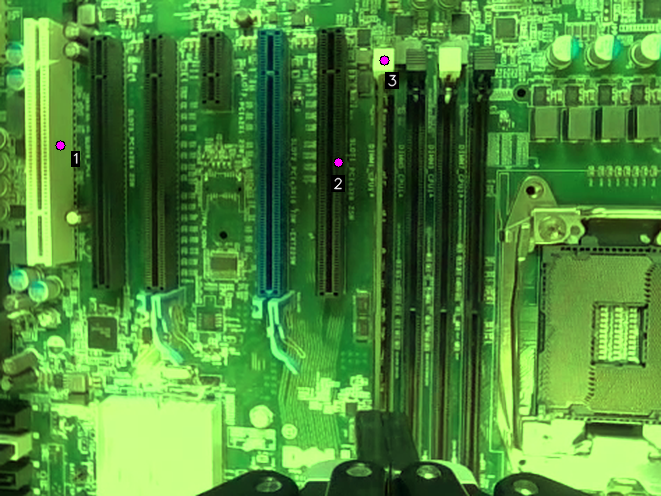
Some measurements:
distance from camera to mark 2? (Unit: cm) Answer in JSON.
{"value_cm": 18.5}
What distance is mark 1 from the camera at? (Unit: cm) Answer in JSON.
{"value_cm": 19.4}
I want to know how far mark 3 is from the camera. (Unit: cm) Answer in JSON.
{"value_cm": 16.6}
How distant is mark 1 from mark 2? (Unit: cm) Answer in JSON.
{"value_cm": 9.9}
